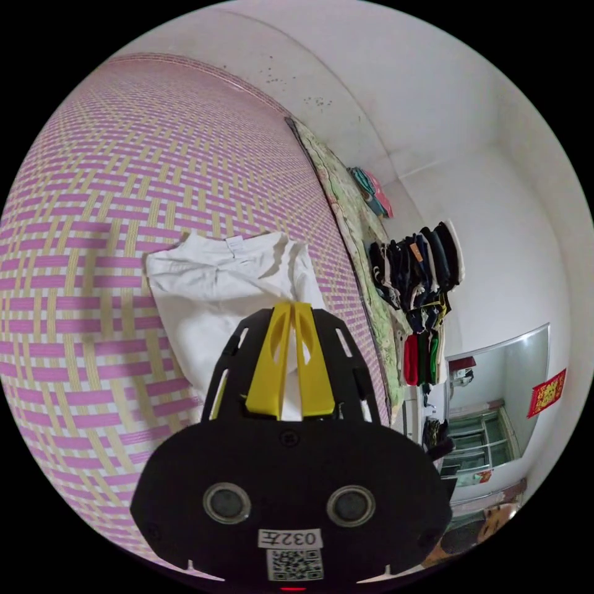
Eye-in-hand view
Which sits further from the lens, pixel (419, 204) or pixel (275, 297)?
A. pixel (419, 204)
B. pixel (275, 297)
A
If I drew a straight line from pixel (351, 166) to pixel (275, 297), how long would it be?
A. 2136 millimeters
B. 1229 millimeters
A
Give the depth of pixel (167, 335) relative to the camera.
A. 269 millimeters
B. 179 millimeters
B
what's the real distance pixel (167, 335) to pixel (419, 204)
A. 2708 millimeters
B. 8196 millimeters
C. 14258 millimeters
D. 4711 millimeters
A
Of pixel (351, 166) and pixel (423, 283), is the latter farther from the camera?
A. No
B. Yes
A
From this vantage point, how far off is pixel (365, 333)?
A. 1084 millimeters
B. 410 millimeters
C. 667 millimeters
C
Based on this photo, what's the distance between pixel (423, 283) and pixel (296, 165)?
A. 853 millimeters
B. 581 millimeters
A
